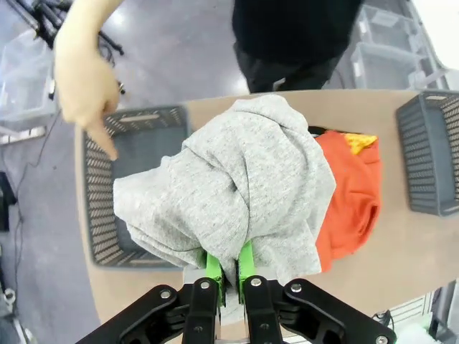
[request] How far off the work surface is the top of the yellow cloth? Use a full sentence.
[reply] The top of the yellow cloth is 13.6 cm above the work surface.
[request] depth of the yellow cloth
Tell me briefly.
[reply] The yellow cloth is at a depth of 44.2 cm.
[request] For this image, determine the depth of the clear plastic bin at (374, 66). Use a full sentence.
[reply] Relative to the camera, the clear plastic bin at (374, 66) sits at a depth of 141.0 cm.
